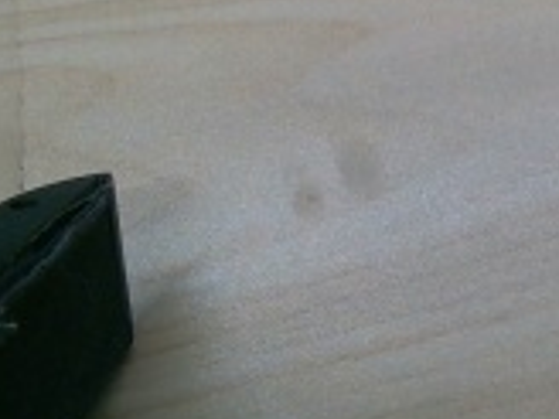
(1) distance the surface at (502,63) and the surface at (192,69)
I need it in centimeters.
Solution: The segment joining the surface at (502,63) and the surface at (192,69) has a length of 4.8 centimeters.
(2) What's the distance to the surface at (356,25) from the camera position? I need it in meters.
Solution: The surface at (356,25) has a depth from the camera of 0.117 meters.
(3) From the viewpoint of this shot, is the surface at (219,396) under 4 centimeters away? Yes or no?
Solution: No.
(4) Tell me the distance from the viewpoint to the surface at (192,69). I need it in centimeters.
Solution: Relative to the camera, the surface at (192,69) sits at a depth of 11.9 centimeters.
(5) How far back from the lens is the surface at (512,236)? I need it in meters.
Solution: The surface at (512,236) has a depth from the camera of 0.100 meters.
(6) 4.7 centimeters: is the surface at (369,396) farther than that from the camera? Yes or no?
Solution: Yes.
